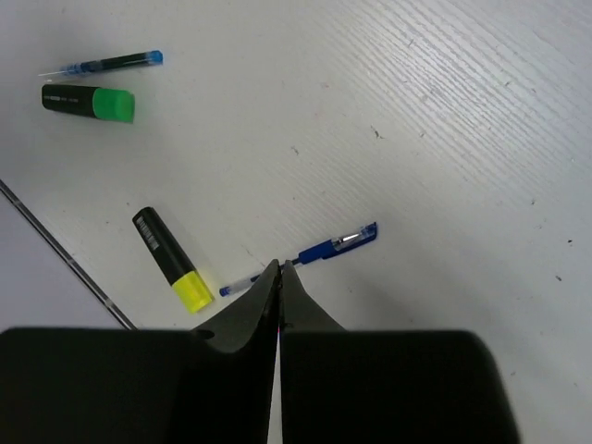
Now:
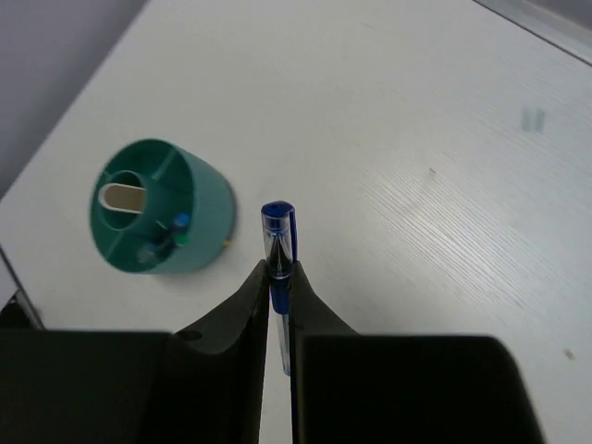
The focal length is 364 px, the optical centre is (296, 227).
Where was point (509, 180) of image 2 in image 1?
out of view
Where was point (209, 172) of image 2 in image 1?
out of view
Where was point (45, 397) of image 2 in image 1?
on the gripper
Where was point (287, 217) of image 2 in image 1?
moved
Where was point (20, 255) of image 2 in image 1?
out of view
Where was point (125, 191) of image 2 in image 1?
out of view
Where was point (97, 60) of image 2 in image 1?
out of view
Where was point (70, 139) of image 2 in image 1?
out of view
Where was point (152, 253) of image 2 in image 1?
out of view
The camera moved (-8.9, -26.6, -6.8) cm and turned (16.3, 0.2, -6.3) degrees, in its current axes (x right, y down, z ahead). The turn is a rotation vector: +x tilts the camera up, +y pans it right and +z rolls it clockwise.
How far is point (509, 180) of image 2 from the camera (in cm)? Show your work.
Same point in image 1: out of view, so can't triangulate
Depth ≈ 35.5 cm
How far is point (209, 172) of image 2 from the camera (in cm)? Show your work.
Same point in image 1: out of view, so can't triangulate
Depth ≈ 40.9 cm
